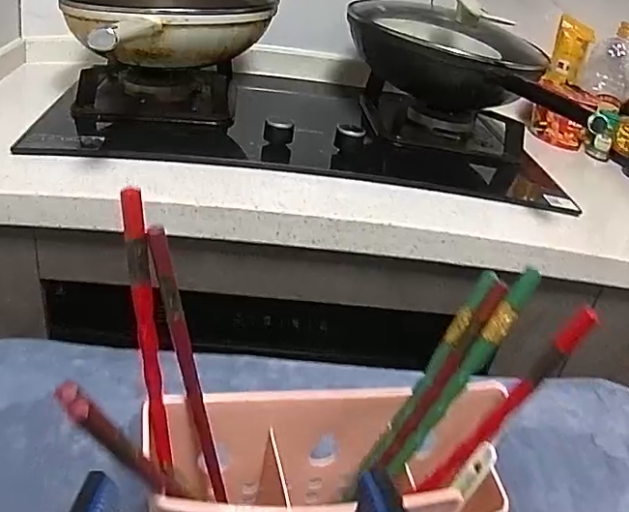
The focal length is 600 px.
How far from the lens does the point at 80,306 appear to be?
27.11 inches

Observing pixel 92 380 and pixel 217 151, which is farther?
pixel 217 151

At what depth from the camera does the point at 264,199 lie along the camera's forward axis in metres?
0.647

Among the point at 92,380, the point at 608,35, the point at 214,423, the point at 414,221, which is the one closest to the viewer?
the point at 214,423

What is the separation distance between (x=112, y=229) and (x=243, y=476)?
397 mm

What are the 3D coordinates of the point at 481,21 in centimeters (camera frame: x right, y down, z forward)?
(28.2, -38.7, 90.4)

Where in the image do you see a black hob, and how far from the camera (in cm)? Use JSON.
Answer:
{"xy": [290, 143], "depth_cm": 75.7}

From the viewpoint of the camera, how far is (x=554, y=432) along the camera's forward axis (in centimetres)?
48.7

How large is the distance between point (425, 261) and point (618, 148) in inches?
25.52

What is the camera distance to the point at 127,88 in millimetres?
835

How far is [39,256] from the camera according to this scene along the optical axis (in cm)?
63.9

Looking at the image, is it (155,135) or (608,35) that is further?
(608,35)

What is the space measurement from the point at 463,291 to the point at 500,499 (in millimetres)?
440

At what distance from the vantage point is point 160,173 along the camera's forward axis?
0.665 m

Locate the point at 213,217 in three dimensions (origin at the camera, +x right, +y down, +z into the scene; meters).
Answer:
(-0.106, -0.042, 0.623)

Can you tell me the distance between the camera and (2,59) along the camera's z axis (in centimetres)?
92.4

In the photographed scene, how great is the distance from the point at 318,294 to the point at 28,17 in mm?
832

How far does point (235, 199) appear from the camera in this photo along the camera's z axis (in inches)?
25.09
